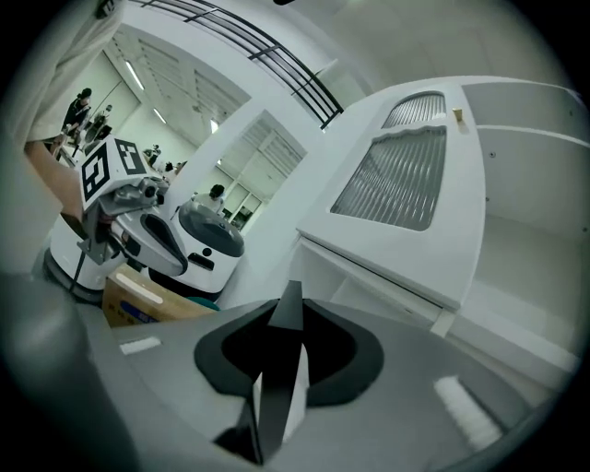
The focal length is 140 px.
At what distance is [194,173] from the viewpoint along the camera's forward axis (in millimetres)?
1283

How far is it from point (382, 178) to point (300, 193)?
3.181ft

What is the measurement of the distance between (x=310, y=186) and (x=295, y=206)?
0.212 m

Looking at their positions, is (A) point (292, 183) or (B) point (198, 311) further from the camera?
(A) point (292, 183)

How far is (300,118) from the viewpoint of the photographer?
1640 mm

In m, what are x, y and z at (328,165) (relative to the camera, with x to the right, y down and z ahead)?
(0.285, -0.565, 1.086)

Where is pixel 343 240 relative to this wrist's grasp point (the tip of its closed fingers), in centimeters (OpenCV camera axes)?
(8.8, -4.1, 11.8)

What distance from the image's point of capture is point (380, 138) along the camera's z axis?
301 mm

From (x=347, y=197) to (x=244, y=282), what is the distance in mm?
964

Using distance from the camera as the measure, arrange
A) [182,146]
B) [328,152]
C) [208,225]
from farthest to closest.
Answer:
[182,146] > [328,152] > [208,225]

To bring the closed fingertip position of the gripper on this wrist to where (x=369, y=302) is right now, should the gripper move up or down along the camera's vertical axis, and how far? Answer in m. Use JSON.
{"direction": "down", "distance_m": 0.154}

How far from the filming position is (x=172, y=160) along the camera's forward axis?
407.0 cm

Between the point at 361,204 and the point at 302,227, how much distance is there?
5.44 inches

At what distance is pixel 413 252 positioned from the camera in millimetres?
136

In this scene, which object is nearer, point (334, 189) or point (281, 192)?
point (334, 189)

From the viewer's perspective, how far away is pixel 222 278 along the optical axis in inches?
35.29

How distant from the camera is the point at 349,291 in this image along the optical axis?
0.415m

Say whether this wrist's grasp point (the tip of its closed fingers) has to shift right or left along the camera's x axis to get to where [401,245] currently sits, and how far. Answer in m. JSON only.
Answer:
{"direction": "right", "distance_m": 0.142}

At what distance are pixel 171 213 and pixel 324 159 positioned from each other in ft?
5.521

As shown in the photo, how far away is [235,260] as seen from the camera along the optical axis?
0.933 m

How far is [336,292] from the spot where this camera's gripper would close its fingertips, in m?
0.387

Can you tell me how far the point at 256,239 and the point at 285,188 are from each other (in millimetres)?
693

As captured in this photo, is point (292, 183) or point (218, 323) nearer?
point (218, 323)

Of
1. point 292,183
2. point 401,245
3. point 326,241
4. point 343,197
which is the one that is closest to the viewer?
point 401,245

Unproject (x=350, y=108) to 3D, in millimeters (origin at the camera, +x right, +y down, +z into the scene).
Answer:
(941, -2087, 1785)

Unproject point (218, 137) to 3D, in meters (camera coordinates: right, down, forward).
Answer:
(-0.867, -1.083, 1.295)

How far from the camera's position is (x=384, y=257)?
0.159 metres
